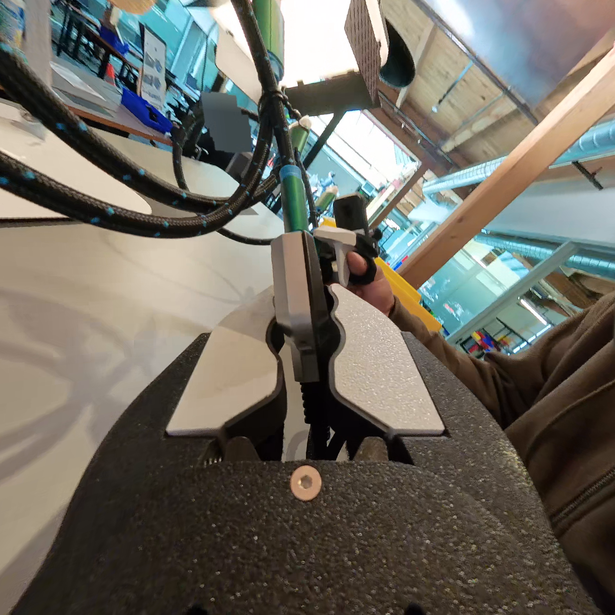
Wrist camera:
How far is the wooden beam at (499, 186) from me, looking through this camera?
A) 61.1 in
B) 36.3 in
A) 61.1 in

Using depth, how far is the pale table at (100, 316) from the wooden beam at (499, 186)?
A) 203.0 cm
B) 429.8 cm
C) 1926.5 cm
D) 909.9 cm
A) 203.0 cm

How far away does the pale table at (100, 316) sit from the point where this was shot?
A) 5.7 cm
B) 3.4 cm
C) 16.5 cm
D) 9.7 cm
C) 16.5 cm

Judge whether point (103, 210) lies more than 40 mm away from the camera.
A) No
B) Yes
B) Yes

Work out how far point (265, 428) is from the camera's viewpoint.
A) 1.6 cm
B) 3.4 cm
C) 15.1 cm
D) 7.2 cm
D) 7.2 cm

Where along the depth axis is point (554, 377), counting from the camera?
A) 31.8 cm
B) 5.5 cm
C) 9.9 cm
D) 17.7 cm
A) 31.8 cm

